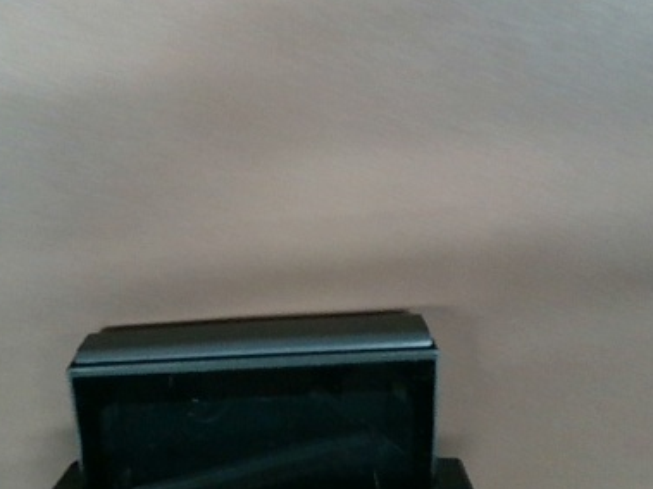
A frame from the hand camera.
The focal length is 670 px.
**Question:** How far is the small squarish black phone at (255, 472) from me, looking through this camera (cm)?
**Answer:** It's 13.4 cm away.

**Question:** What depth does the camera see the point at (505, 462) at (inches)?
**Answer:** 6.1 in from the camera.

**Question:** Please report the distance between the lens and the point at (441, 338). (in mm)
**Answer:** The camera is 146 mm from the point at (441, 338).

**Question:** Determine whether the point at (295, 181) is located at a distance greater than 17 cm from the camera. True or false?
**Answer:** False

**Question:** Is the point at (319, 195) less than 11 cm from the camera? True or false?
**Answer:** False

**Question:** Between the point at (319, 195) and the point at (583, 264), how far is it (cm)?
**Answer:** Close to 5.9 cm.

